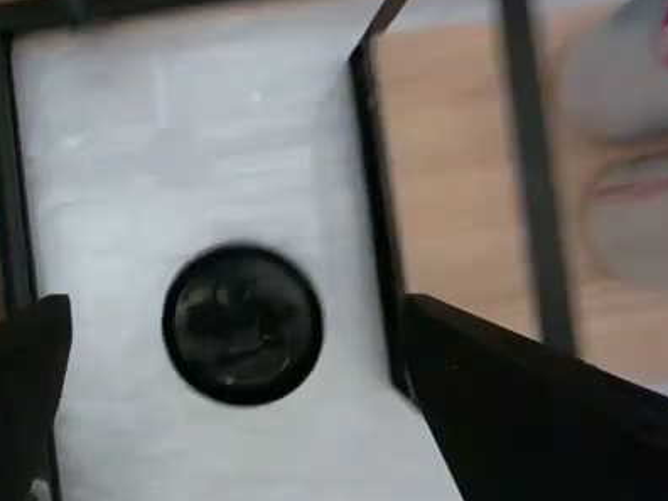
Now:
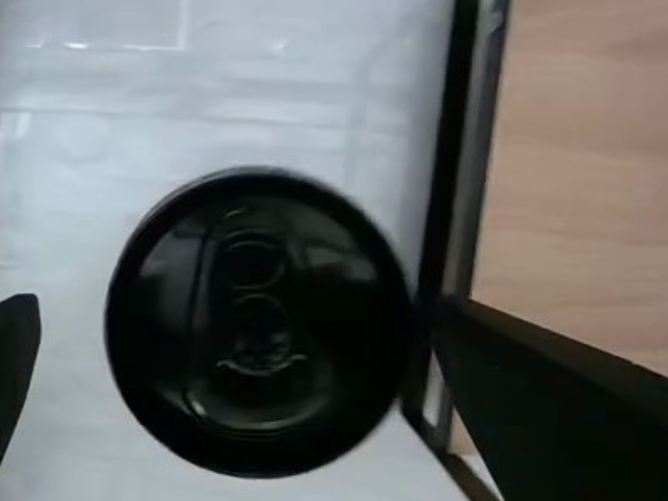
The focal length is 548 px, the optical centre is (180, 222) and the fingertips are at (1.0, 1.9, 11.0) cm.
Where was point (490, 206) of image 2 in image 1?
[403, 220]
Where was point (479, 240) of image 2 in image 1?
[403, 245]
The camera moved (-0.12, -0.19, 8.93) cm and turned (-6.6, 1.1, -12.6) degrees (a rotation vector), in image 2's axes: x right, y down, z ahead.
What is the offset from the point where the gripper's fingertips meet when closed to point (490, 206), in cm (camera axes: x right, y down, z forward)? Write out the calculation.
In image 1: (403, 220)
Lens distortion: small
Without the rotation = (403, 220) rotated by (6.6, -1.1, 12.6) degrees = (393, 205)
Parallax in x = 393 - 490 = -97 px
Pixels from centre = 393 - 180 = 213 px
Depth = (focal length * move right - pixels from centre * move ahead) / parallax = (548 * (-0.12) - 213 * 8.93) / (-97) = (-65.76 - 1902.09) / (-97) = -1967.85 / (-97) = 20.3 cm
Right of the camera = (x - centre x) * depth / focal length = (490 - 180) * 20.3 / 548 = 11.5 cm
Down from the camera = (y - centre y) * depth / focal length = (206 - 222) * 20.3 / 548 = -0.6 cm
From the fingertips = (right, down, depth) - fingertips = (11.5, -0.6, 20.3) - (1.0, 1.9, 11.0) = (10.5, -2.5, 9.3) cm
Between the fingers? no
